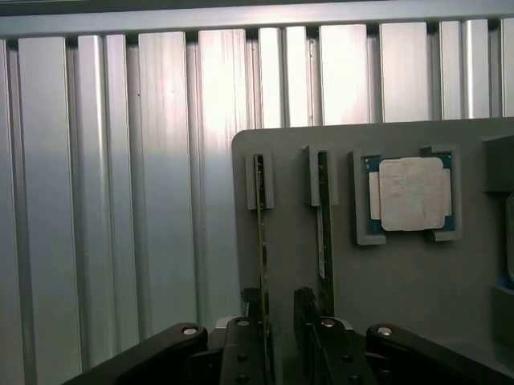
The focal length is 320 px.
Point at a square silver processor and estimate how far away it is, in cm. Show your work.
Location: (413, 200)
Edge pixels: (411, 157), (415, 230)
Apparent size = √((415 − 411)² + (230 − 157)²) = 73 px
Actual size ≈ 4.3 cm
Distance from the camera = focal length × actual size ÷ apparent size = 320 × 4.3 ÷ 73 = 18.8 cm
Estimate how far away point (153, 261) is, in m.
0.209
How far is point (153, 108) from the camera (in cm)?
20.9
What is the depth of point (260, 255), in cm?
17.7
